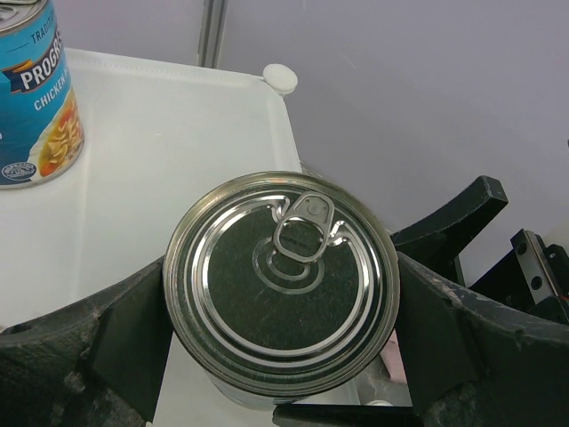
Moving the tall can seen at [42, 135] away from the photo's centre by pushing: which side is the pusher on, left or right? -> right
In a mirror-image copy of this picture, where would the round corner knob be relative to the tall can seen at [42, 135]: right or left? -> left
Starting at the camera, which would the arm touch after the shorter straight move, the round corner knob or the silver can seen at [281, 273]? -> the silver can
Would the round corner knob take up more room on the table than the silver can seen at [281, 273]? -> no
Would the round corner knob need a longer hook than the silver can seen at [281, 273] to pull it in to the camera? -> yes
